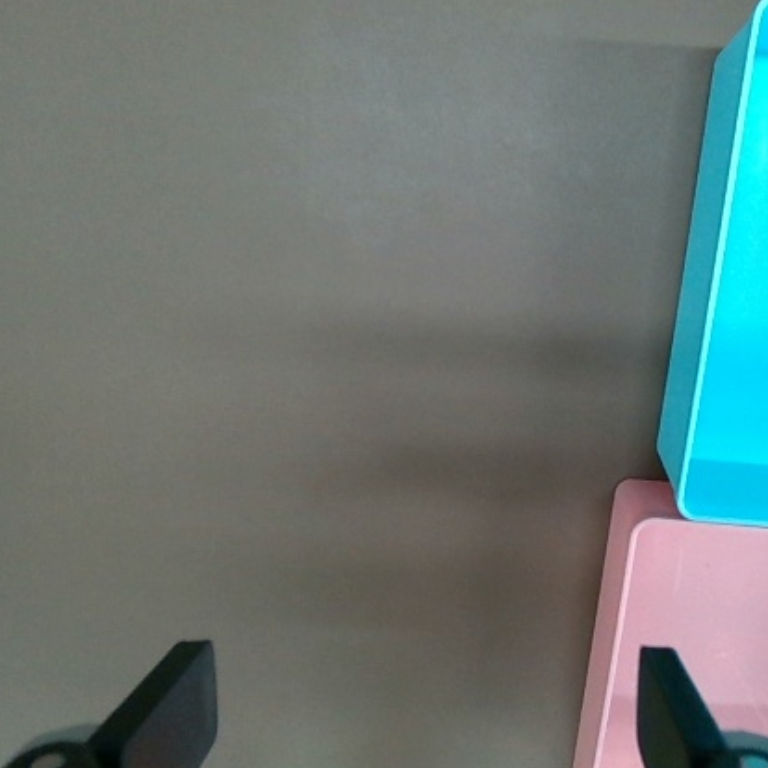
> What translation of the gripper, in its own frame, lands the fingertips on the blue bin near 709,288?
right 15.6 centimetres, up 9.7 centimetres, forward 29.6 centimetres
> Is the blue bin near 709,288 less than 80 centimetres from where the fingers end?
yes
